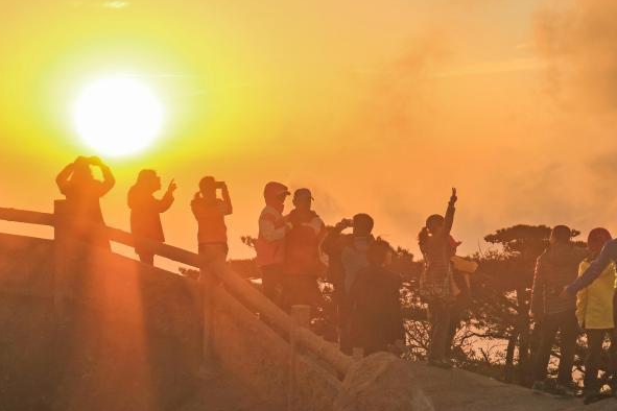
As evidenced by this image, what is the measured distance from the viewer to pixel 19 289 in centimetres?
1574

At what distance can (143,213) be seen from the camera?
1531 cm

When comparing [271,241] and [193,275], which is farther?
[193,275]

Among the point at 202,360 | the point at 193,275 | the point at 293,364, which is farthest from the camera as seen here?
the point at 193,275

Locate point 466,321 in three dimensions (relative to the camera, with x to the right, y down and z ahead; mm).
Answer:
(4871, 3598, 30951)

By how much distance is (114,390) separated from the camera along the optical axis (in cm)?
1401

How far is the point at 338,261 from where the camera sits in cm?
1298

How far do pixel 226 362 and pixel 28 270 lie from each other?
164 inches

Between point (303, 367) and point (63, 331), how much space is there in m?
5.27

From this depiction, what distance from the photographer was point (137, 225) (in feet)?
50.4

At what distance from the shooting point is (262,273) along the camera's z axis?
13226 mm

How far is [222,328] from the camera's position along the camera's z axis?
539 inches

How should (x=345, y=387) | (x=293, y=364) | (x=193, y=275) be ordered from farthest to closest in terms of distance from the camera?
(x=193, y=275) → (x=293, y=364) → (x=345, y=387)

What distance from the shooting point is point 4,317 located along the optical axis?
15.6 meters

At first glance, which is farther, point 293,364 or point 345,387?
point 293,364

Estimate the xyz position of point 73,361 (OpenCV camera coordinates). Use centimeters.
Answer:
(-346, 230, 1469)

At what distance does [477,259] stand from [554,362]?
167 inches

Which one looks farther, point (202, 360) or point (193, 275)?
point (193, 275)

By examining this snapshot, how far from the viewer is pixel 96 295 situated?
15.2 m

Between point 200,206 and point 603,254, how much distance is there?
5.75 m

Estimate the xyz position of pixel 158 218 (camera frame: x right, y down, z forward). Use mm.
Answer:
(-2315, 202, 15459)

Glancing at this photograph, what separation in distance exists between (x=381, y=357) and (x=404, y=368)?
0.24 metres

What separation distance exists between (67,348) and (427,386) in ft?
18.2
